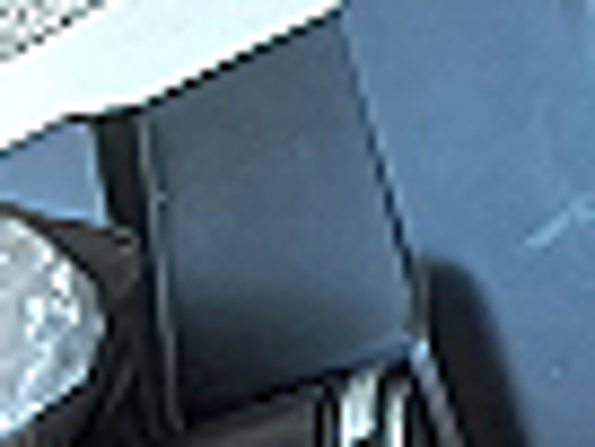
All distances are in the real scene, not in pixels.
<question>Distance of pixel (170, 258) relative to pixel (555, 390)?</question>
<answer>11 inches</answer>
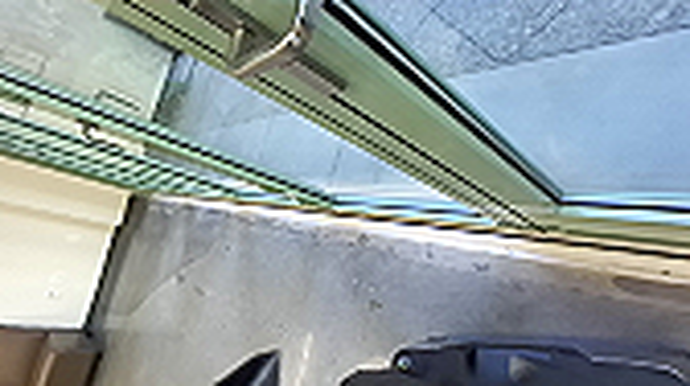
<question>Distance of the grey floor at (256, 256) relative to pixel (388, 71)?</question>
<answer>76 inches</answer>
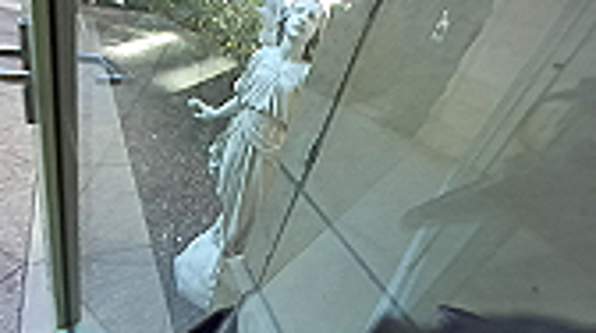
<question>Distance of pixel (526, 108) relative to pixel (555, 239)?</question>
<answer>3 inches</answer>
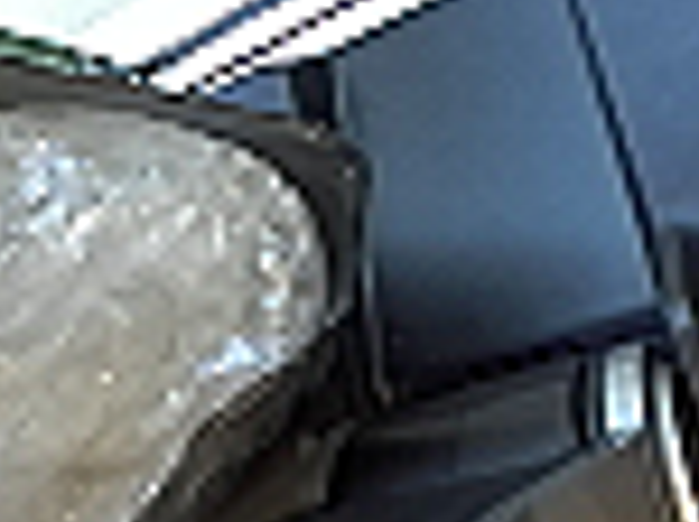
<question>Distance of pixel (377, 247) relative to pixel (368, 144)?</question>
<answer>3 inches</answer>
